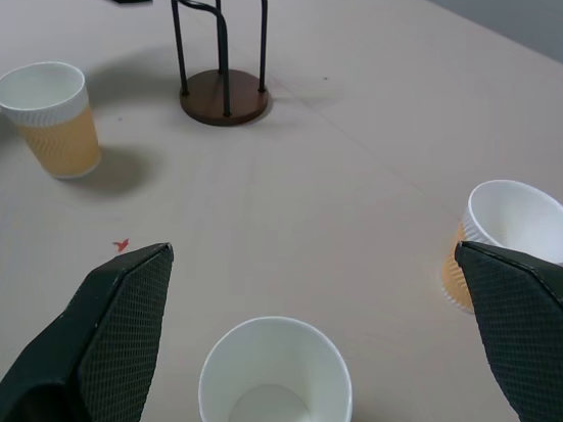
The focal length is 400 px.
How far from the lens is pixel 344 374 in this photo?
0.641 ft

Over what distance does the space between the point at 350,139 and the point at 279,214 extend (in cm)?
13.8

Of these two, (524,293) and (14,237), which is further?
(14,237)

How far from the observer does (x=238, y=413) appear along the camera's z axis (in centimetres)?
24.9

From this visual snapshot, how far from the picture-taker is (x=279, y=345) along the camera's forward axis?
0.222m

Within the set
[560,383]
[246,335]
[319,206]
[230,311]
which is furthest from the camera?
[319,206]

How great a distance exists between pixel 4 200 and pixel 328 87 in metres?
0.375

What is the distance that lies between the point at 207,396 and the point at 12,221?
25.5 cm

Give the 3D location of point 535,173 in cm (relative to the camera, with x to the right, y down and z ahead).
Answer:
(27.0, -4.0, 43.0)

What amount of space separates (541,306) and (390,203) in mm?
320

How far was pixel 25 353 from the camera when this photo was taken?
0.059 meters

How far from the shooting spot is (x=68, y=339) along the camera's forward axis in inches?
2.37

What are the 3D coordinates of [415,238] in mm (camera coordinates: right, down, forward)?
(119, 24, 359)

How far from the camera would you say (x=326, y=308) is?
306 millimetres

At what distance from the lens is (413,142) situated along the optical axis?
450 millimetres

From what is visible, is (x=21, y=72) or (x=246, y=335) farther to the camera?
(x=21, y=72)

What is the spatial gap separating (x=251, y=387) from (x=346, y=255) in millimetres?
136

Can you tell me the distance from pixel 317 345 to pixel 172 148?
27.5 cm

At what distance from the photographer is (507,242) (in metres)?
0.316

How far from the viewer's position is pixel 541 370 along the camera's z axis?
72mm

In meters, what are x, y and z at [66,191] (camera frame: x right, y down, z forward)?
(-0.197, -0.018, 0.363)

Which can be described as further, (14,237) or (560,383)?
(14,237)

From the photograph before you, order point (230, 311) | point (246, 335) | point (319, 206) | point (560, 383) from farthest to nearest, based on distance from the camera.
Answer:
point (319, 206), point (230, 311), point (246, 335), point (560, 383)
